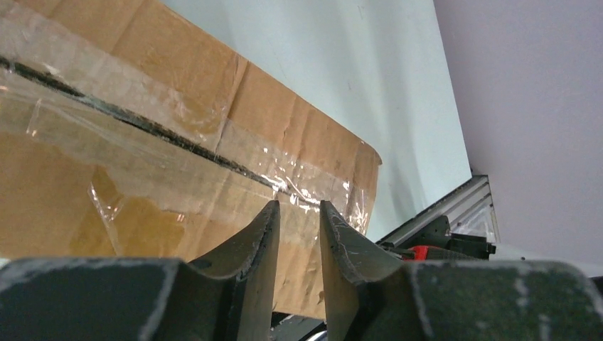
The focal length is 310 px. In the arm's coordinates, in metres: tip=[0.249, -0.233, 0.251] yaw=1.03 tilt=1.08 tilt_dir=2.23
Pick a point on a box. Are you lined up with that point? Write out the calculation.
Box: at (158, 138)
Where the gripper would land, going straight down: (267, 206)
Offset right in the image: about -0.060 m
Offset up in the image: about 0.033 m
Image right, in the arm's axes = (cos(yaw), sin(yaw)) = (cos(1.03), sin(1.03)) = (0.515, 0.857)
Image up, in the arm's axes = (-sin(yaw), cos(yaw)) = (-0.857, 0.515)
Move = offset right * image right + offset up * image up = -0.060 * (0.515, 0.857) + 0.033 * (-0.857, 0.515) = (-0.059, -0.034) m
New position = tip + move = (0.249, -0.233) + (-0.059, -0.034) = (0.190, -0.267) m
Length of the move = sqrt((-0.059)^2 + (-0.034)^2) = 0.068 m
Lined up (within 0.02 m)? 0.068 >= 0.02, so no
